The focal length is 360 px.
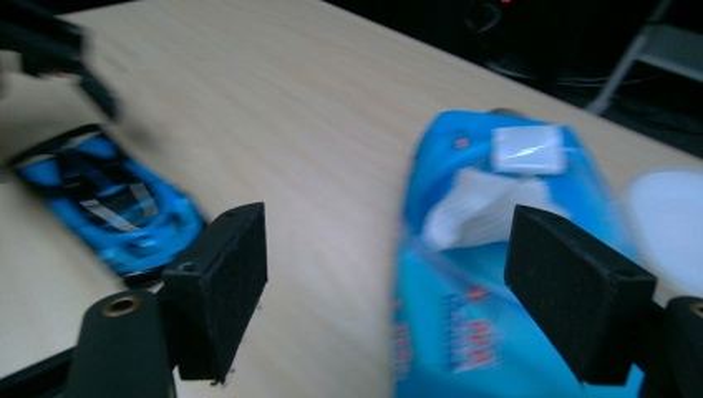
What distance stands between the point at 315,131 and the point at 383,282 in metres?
0.17

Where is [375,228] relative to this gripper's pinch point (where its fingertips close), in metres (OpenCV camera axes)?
(0.009, 0.015, 0.157)

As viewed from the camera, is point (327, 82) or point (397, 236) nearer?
point (397, 236)

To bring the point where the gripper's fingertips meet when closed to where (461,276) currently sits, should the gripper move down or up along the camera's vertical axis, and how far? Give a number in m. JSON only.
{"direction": "down", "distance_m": 0.032}

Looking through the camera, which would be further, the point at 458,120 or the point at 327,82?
the point at 327,82

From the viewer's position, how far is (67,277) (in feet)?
0.75

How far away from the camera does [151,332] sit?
5.6cm

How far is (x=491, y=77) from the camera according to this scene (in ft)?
1.45

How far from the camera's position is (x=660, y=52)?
1.14m

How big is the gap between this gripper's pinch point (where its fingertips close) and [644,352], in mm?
68

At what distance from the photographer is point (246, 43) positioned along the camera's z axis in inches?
18.42

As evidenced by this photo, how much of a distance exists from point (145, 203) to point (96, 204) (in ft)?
0.10

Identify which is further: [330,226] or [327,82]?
[327,82]

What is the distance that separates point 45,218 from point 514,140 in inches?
13.04

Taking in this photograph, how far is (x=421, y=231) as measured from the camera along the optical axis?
0.20 metres

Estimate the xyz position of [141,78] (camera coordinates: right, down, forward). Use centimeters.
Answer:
(-23.1, -13.2, 39.5)

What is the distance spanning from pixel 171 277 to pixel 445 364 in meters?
0.14

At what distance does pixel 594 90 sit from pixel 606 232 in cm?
158.5

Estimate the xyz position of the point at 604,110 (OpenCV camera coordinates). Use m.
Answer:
(0.940, -0.328, 1.328)

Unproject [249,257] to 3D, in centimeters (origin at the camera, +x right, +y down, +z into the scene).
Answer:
(-2.4, 1.4, 8.6)

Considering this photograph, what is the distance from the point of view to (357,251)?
0.25 metres

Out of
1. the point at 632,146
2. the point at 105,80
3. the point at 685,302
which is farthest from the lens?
the point at 105,80

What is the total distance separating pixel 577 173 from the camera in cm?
21.6

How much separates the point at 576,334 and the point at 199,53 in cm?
48.2

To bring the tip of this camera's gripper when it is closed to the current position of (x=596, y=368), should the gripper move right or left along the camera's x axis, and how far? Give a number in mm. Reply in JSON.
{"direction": "right", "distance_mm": 38}

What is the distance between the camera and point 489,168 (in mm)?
229

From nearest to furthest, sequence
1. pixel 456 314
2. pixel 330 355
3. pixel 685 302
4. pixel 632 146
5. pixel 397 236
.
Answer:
1. pixel 685 302
2. pixel 456 314
3. pixel 330 355
4. pixel 397 236
5. pixel 632 146
